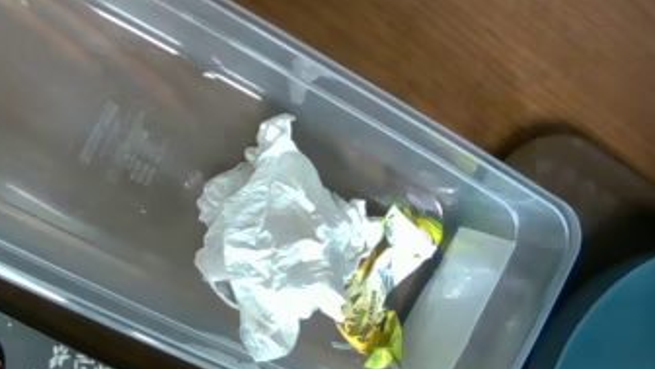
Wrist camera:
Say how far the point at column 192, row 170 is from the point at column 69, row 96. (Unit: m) It's about 0.075m.
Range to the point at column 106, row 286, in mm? I'd say 326mm.
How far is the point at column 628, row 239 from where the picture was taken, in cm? Looks like 43.9cm.
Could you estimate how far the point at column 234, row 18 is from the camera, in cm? Somewhere near 24.4cm.
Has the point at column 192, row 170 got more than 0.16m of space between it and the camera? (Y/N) Y
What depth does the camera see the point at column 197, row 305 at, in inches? I'd estimate 13.6in.
